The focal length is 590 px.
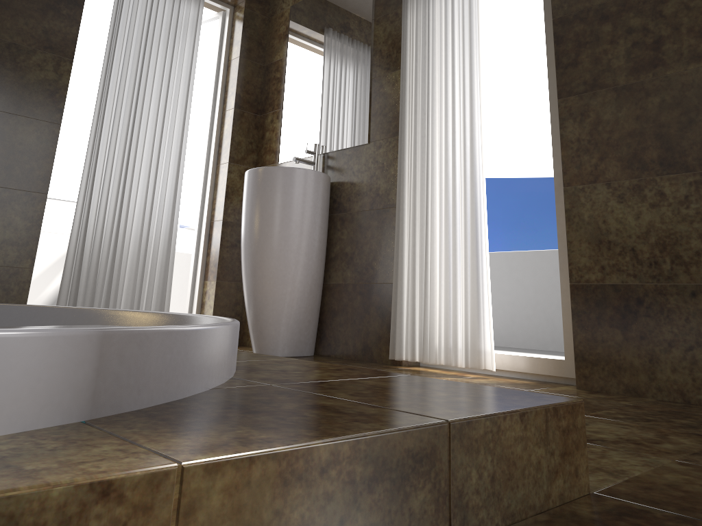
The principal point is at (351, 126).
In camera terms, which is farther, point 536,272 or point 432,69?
point 536,272

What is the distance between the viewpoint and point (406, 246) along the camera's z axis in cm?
272

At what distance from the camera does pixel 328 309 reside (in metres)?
3.03

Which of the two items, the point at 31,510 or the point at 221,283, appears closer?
the point at 31,510

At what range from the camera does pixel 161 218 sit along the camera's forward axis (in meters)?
3.25

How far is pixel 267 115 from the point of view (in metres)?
3.85

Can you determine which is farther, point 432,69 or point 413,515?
point 432,69

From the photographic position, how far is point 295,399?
770 mm

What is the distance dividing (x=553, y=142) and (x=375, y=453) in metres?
2.06

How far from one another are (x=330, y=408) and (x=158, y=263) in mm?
2741

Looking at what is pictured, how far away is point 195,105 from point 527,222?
1389 cm

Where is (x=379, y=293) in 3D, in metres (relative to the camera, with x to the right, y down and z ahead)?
(0.13, 0.79, 2.81)

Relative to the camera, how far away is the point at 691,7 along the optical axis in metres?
2.08

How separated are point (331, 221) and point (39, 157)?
1494 mm

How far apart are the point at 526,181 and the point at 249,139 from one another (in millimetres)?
14041

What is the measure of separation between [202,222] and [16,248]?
1.12 m

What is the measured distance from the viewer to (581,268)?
215 centimetres

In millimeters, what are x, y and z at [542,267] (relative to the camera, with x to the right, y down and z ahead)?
(1611, 1183, 4981)

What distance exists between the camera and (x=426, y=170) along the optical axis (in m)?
2.74

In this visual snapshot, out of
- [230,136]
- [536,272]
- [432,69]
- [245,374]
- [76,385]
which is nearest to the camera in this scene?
[76,385]

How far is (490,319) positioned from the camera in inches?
91.8

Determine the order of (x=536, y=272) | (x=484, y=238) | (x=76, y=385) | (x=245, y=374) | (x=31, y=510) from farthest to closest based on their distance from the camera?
(x=536, y=272) → (x=484, y=238) → (x=245, y=374) → (x=76, y=385) → (x=31, y=510)

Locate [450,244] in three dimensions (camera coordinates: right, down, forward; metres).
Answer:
(0.43, 0.50, 2.54)
